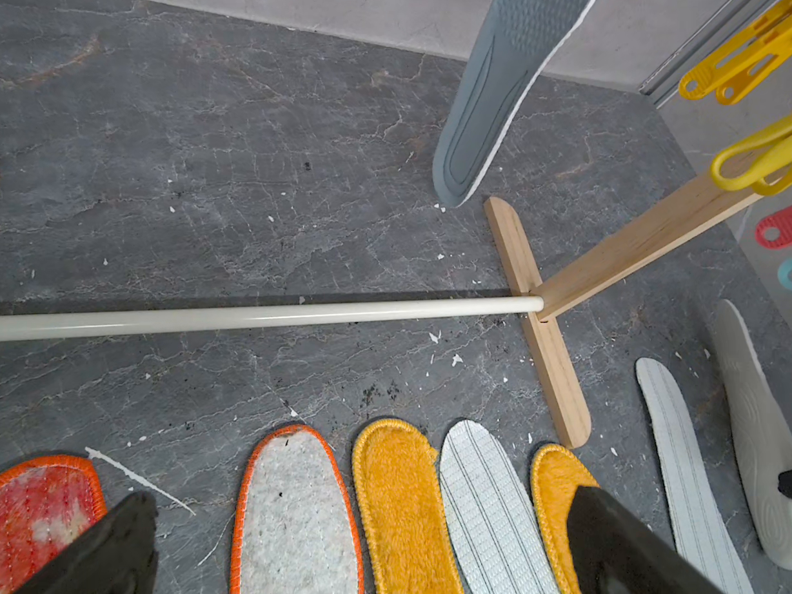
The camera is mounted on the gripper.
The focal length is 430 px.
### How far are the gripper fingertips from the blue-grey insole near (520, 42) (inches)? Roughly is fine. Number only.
12

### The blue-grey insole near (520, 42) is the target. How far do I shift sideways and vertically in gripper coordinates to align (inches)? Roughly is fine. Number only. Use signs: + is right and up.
4, 4

